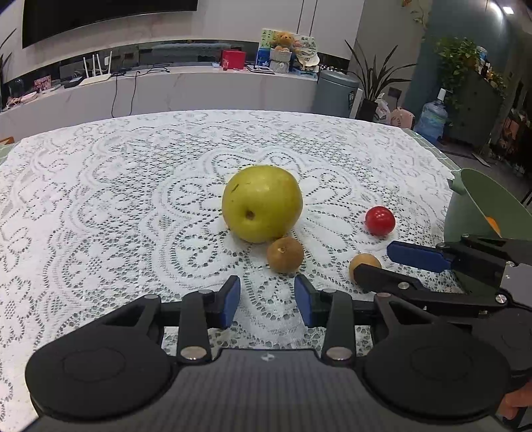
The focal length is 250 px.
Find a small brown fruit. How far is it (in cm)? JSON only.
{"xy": [285, 254], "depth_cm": 17.2}
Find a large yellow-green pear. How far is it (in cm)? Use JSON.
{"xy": [263, 203], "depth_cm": 16.8}
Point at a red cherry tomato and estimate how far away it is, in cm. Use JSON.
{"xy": [380, 220], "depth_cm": 22.1}
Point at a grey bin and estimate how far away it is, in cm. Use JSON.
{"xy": [336, 93], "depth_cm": 127.0}
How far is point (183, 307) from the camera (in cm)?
8.7
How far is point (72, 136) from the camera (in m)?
0.305
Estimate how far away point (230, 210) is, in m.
0.173
